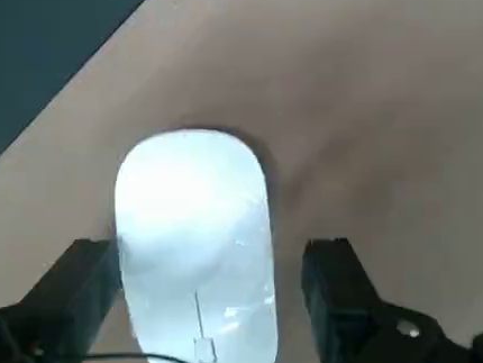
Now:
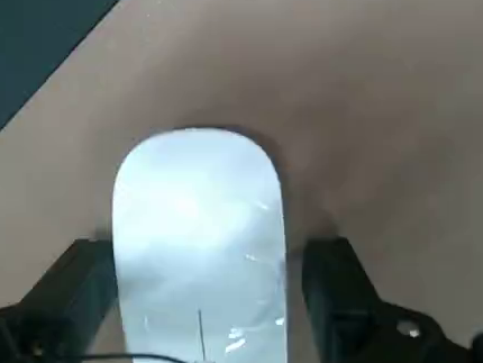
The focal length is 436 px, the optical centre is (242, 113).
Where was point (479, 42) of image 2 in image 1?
[455, 51]
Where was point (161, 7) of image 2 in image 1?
[169, 20]
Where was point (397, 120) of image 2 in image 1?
[383, 122]
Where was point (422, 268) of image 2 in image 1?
[407, 255]
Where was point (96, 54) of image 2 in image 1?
[109, 63]
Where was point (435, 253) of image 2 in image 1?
[418, 242]
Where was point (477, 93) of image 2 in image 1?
[455, 98]
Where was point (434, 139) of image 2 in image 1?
[416, 139]
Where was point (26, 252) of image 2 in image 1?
[42, 246]
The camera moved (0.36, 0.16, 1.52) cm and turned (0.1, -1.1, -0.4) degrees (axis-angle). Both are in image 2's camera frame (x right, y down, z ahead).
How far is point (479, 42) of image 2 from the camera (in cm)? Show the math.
In image 1: (455, 51)
Lens distortion: small
With the camera's turn undone = (455, 51) rotated by (-0.1, 1.1, 0.4) degrees = (466, 53)
Shift in x = 466 - 479 = -13 px
Pixels from centre = 466 - 242 = 224 px
Depth = (focal length * move right - pixels from centre * move ahead) / shift = (436 * 0.36 - 224 * 1.52) / (-13) = (156.96 - 340.48) / (-13) = -183.52 / (-13) = 14.1 cm
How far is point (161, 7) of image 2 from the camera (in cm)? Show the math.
In image 1: (169, 20)
Lens distortion: small
With the camera's turn undone = (169, 20) rotated by (-0.1, 1.1, 0.4) degrees = (178, 21)
Shift in x = 178 - 161 = 17 px
Pixels from centre = 178 - 242 = -64 px
Depth = (focal length * move right - pixels from centre * move ahead) / shift = (436 * 0.36 - (-64) * 1.52) / 17 = (156.96 - (-97.28)) / 17 = 254.24 / 17 = 15.0 cm
